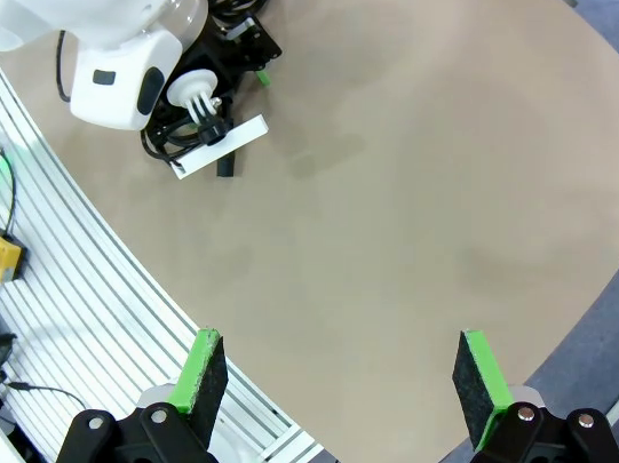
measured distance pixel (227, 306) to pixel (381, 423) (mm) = 212
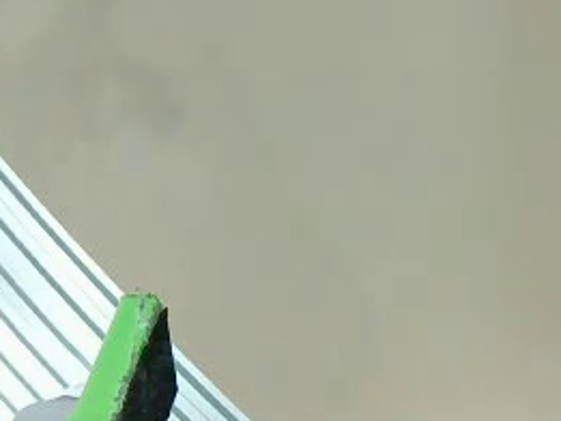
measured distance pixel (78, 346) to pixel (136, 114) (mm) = 266
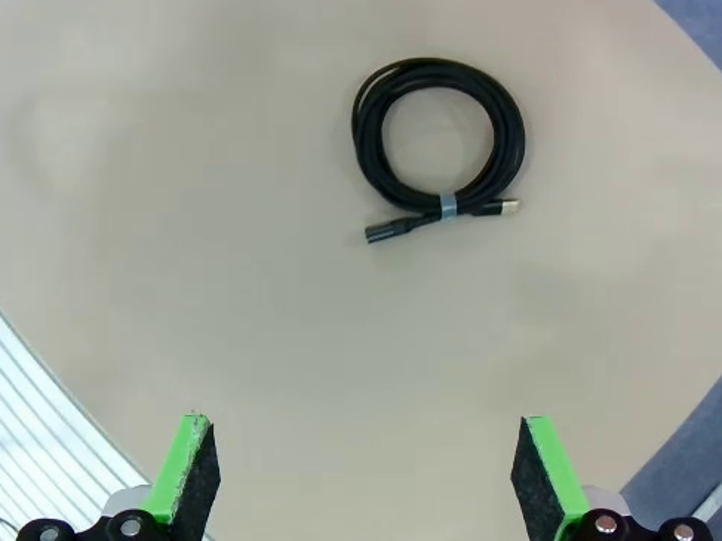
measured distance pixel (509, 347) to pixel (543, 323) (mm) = 32
